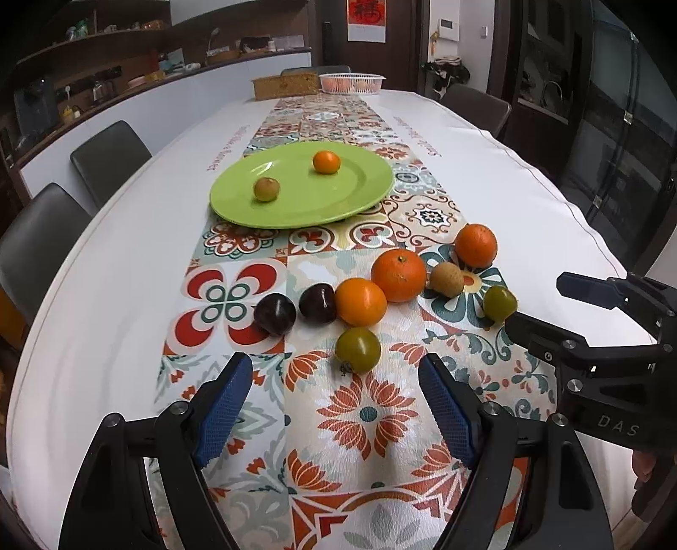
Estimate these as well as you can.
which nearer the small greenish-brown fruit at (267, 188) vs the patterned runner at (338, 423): patterned runner
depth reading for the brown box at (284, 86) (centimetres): 77
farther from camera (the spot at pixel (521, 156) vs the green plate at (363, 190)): spot at pixel (521, 156)
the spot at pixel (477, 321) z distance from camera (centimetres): 18
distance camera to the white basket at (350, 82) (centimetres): 74
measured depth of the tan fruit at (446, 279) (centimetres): 18
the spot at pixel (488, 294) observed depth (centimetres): 17
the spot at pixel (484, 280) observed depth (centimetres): 20
